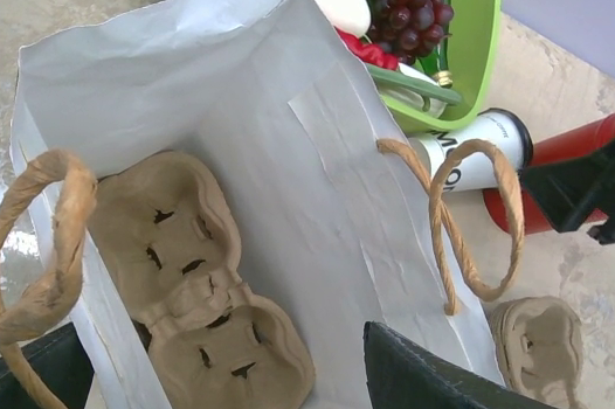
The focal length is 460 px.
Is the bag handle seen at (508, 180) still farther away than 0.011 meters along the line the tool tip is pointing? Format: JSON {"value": true}
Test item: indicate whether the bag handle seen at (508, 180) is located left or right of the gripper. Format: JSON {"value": "right"}
